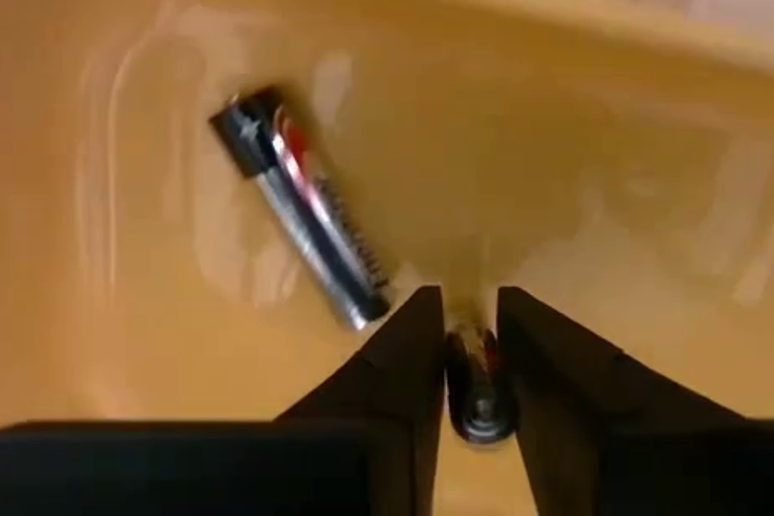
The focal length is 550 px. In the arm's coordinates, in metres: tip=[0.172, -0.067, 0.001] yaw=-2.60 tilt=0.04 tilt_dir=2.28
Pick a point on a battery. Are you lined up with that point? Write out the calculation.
Battery: at (476, 387)
Going straight down, the gripper lands at: (470, 314)
Error right in the image ≈ -0.001 m
Error up in the image ≈ 0.001 m
Image right, in the arm's axes = (cos(yaw), sin(yaw)) = (cos(-2.60), sin(-2.60)) = (-0.857, -0.516)
Image up, in the arm's axes = (-sin(yaw), cos(yaw)) = (0.516, -0.857)
Move = error right × image right + error up × image up = -0.001 × (-0.857, -0.516) + 0.001 × (0.516, -0.857) = (0.001, 0.000) m
New position = tip + move = (0.172, -0.067) + (0.001, 0.000) = (0.173, -0.067) m
Length of the move = √(0.001² + 0.000²) = 0.001 m
Lined up (within 0.02 m)? 0.001 < 0.02, so yes
